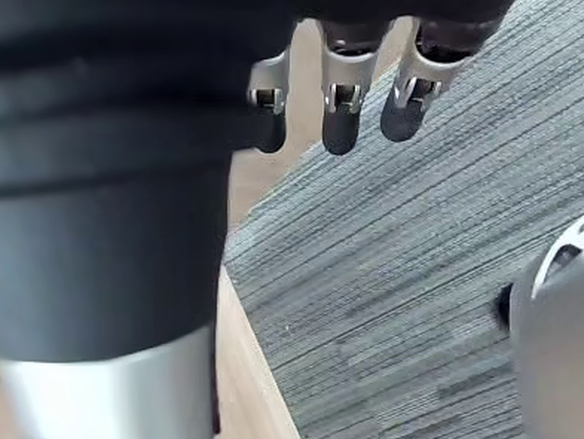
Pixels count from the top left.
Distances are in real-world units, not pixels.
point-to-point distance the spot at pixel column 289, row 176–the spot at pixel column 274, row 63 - 21.0 inches
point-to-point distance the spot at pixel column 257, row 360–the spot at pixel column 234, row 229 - 8.2 inches
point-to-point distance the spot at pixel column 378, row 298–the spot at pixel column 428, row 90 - 18.9 inches
